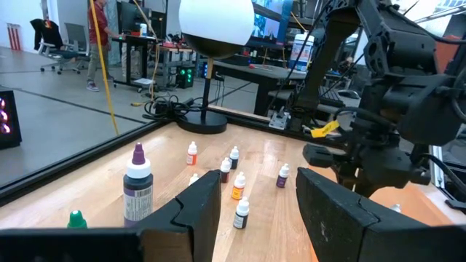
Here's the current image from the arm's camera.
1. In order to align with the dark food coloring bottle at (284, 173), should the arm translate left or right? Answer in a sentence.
To reach the dark food coloring bottle at (284, 173), the hand has to go right.
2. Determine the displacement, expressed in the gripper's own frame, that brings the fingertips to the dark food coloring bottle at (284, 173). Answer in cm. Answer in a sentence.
In the end effector's own frame, reaching the dark food coloring bottle at (284, 173) takes a move of 8.3 centimeters to the right, 17.2 centimeters down and 30.4 centimeters forward.
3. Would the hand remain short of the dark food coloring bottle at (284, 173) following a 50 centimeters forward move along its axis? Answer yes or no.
no
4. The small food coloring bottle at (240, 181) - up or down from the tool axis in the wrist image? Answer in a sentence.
Going by the hand-eye camera, the hand must shift toward the small food coloring bottle at (240, 181) down.
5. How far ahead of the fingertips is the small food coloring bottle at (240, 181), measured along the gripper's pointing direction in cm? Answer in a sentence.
The fingertips would come level with the small food coloring bottle at (240, 181) after a forward move of 24.9 centimeters.
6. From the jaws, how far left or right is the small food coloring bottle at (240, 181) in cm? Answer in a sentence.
In the left-right direction, the small food coloring bottle at (240, 181) is displaced from the claw by 0.2 centimeters to the left.
